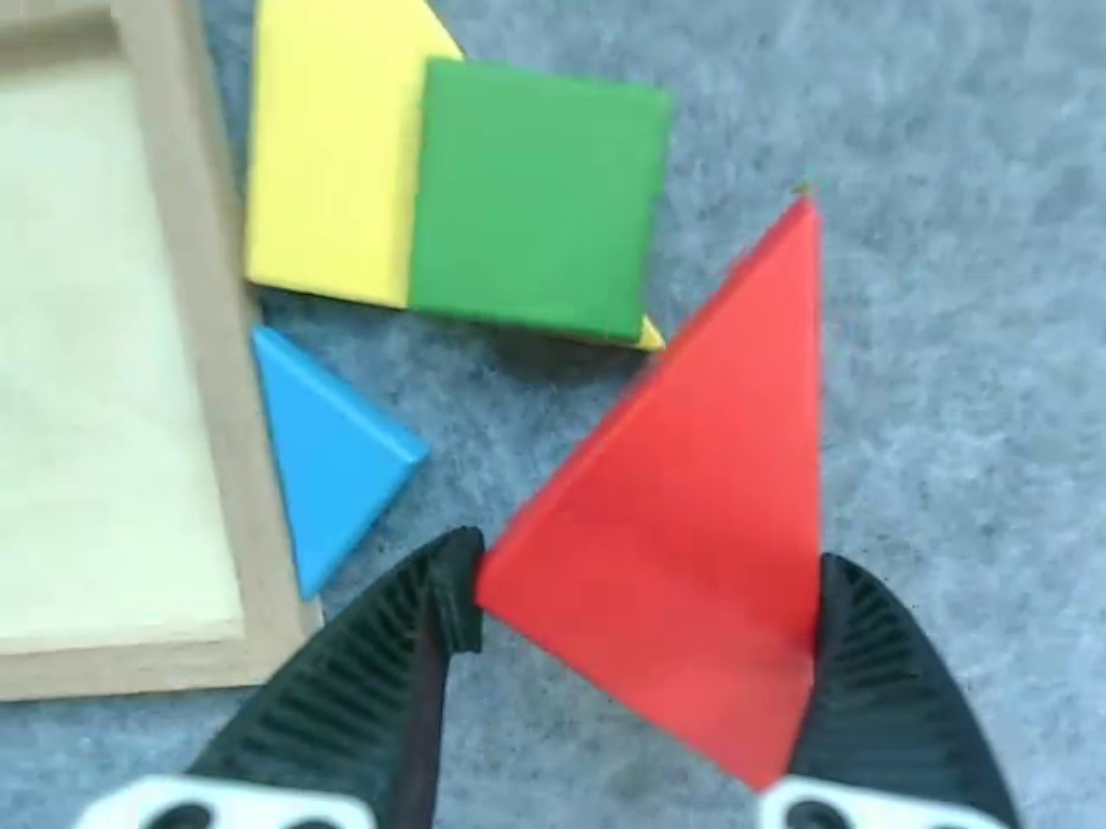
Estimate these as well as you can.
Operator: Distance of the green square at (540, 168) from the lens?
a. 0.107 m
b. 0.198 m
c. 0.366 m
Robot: a
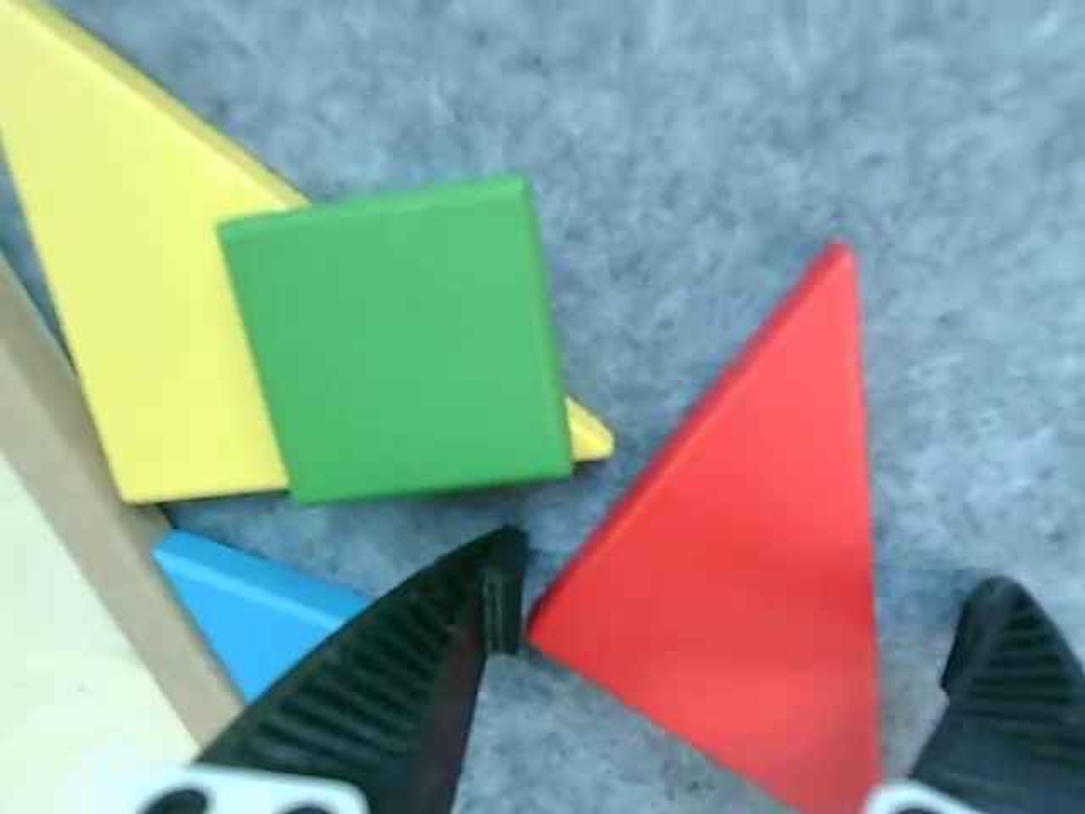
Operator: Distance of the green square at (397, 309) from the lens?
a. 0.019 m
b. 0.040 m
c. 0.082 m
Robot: c
